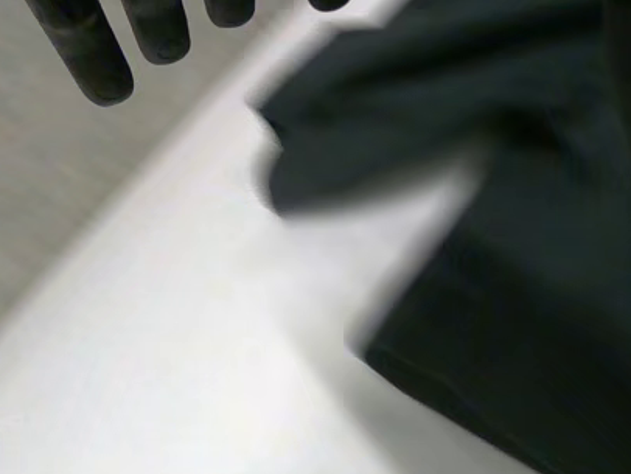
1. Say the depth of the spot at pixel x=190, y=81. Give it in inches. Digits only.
29.4
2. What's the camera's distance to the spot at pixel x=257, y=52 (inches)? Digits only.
28.8
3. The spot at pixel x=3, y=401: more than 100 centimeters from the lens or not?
No
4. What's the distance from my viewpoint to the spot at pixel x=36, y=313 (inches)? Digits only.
26.4
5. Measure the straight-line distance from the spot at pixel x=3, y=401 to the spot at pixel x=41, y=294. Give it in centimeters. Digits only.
12.9
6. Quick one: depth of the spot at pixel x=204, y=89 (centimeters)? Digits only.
75.2
